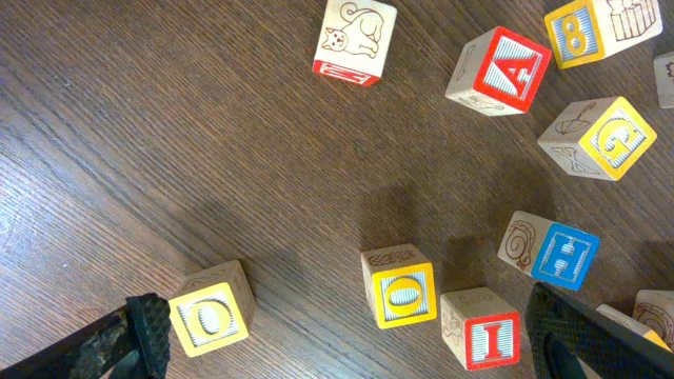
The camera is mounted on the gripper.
Prompt: Should someone who says the block seen at (x=501, y=66) appears right of the gripper in the wrist camera view be corrected?
Response: No

Prompt: If the camera were pointing due south, would the yellow cube seen at (x=396, y=266) be east or west of the block seen at (x=501, y=66)?
Response: East

Prompt: If this image were a map with north pointing up, which of the block seen at (x=501, y=66) or the yellow cube seen at (x=396, y=266) would lie further north?
Response: The block

